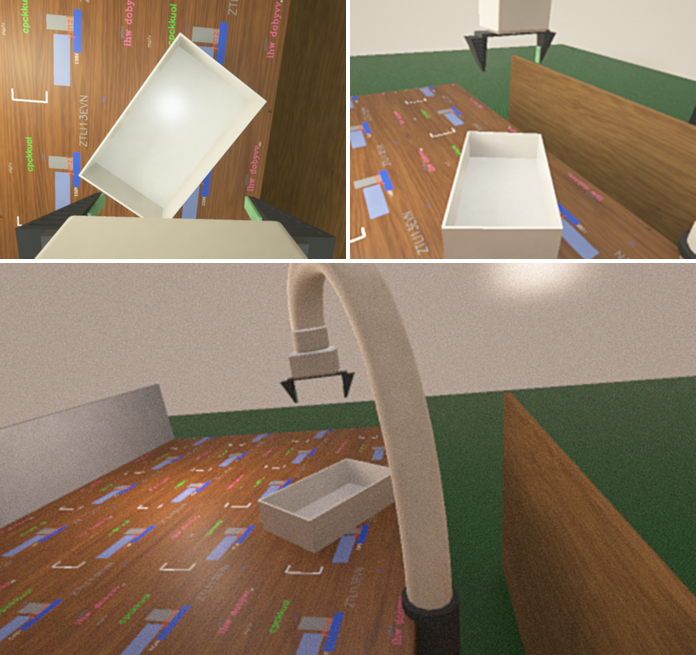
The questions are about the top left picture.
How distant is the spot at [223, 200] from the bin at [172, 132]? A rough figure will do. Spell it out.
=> nineteen centimetres
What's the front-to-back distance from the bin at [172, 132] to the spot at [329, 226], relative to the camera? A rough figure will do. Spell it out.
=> twenty-one centimetres
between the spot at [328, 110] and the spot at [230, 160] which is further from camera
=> the spot at [328, 110]
